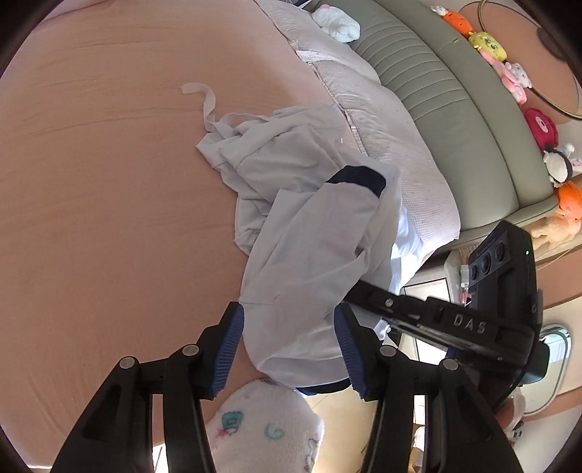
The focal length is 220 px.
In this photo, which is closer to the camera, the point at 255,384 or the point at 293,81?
the point at 255,384

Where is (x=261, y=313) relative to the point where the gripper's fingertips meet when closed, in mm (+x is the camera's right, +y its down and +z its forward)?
(-23, 23, 56)

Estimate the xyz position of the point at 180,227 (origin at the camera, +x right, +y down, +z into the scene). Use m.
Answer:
(-0.109, -0.021, 0.207)

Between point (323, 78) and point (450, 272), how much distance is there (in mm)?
749

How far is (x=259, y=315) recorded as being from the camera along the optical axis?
18.8 cm

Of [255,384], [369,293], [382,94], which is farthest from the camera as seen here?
[382,94]

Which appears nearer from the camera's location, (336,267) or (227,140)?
(336,267)

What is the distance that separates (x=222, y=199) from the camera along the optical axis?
0.242 metres

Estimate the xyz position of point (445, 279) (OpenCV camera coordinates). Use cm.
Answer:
(53.7, 11.0, 61.3)

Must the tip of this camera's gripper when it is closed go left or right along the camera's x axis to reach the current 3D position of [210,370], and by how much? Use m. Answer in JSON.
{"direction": "left", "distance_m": 0.028}

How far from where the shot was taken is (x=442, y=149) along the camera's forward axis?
0.639m

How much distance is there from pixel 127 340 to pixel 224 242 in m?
0.143

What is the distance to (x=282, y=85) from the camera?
15.60 inches

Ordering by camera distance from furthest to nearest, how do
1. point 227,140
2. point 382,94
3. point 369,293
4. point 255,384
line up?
point 382,94, point 227,140, point 255,384, point 369,293

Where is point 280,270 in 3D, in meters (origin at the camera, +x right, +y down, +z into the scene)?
(-0.006, 0.019, 0.191)

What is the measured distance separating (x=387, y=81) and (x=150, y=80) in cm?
92.6

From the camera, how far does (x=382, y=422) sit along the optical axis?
0.044 metres

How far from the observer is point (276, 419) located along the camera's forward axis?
0.525ft

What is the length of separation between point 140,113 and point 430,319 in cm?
35.9

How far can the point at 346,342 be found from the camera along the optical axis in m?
0.094

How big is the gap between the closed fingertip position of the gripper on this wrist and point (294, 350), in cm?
6.2

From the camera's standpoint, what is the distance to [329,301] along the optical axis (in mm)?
155

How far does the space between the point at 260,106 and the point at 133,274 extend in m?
0.330

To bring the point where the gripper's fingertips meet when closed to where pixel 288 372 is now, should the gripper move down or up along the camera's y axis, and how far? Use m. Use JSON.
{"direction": "down", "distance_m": 0.080}

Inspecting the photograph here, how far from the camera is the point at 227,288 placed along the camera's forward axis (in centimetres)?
22.0

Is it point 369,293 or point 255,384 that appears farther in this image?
point 255,384

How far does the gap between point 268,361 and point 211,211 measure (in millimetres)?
165
